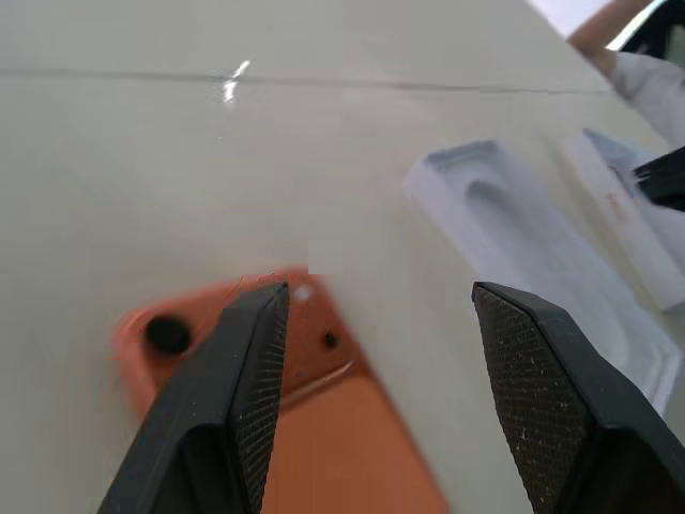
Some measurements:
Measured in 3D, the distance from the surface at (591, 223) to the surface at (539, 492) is 337mm.
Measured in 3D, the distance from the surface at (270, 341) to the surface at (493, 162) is 269mm.
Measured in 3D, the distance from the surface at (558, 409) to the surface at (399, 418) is 95mm.
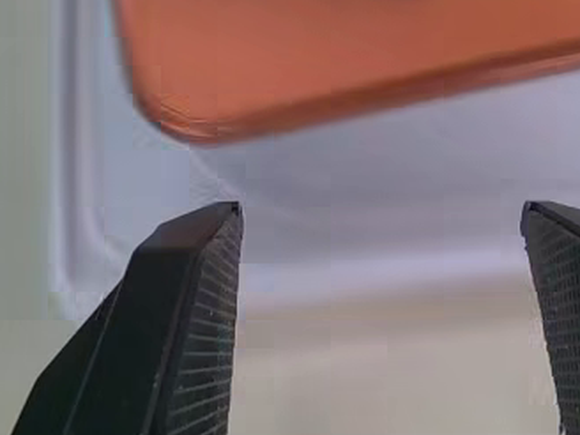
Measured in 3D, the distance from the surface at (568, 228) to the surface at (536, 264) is 15mm.
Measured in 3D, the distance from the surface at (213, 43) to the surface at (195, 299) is 47mm.
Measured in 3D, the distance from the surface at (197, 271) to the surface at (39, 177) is 95mm.
